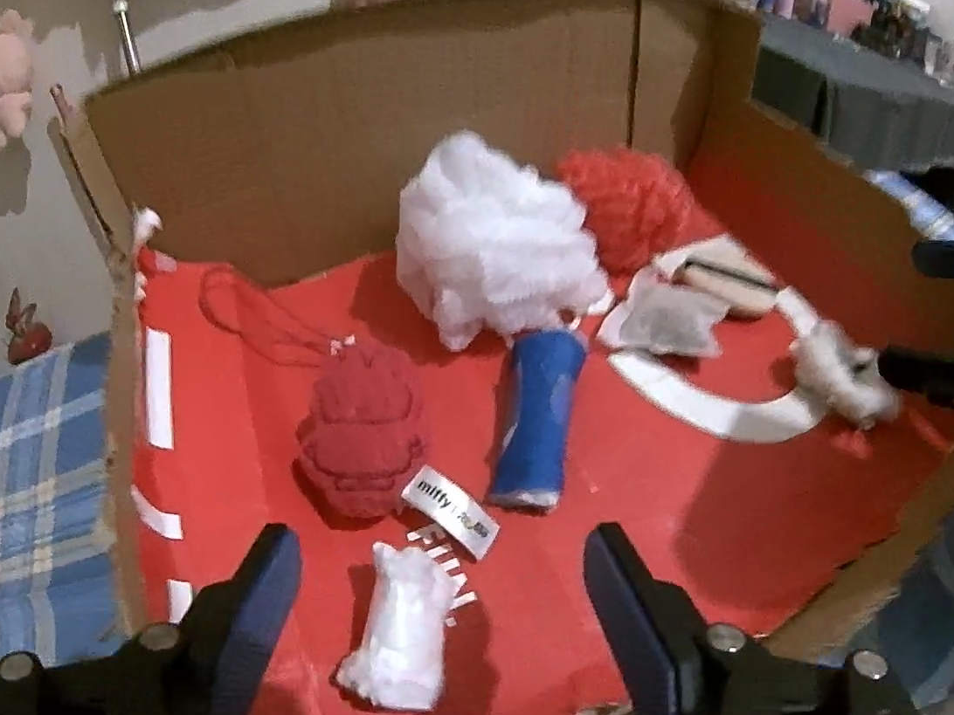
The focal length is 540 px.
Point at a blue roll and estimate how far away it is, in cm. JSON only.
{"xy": [538, 422], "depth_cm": 19.1}
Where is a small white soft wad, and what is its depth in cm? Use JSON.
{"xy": [403, 639], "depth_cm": 14.0}
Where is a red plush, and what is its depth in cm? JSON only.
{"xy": [362, 431], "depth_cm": 18.0}
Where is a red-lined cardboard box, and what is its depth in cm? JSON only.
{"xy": [624, 86], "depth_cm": 26.1}
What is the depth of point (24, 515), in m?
0.198
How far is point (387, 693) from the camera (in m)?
0.130
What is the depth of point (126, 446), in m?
0.144
